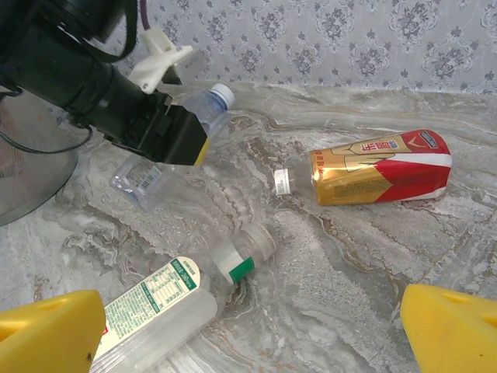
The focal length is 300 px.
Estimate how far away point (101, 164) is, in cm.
52.9
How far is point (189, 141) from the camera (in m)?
0.313
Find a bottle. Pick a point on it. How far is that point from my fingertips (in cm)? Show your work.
Where the fingertips would meet: pixel (252, 301), depth ≈ 9.3 cm
Bottle: pixel (406, 166), depth ≈ 30.6 cm
Forward = object depth - fingertip depth = 30.6 - 9.3 = 21.3 cm
Right of the fingertips ≈ 15.8 cm
Down from the fingertips ≈ -5.6 cm
Straight-line distance = sqrt(forward^2 + right^2 + down^2) = sqrt(21.3^2 + 15.8^2 + (-5.6)^2) = 27.1 cm
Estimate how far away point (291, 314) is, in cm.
28.8
